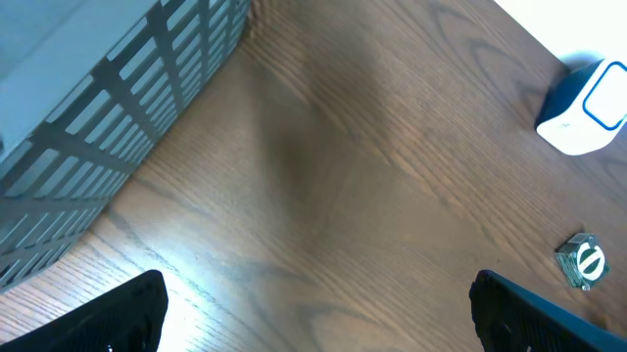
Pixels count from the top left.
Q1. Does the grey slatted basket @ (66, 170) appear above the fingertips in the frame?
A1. Yes.

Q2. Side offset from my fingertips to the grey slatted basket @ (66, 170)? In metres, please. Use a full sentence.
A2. The lateral move that lines the hand up with the grey slatted basket @ (66, 170) is 0.145 m left.

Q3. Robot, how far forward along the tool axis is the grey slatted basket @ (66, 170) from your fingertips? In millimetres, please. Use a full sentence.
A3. In the pointing direction, the distance still to close between the jaws and the grey slatted basket @ (66, 170) is 95 mm.

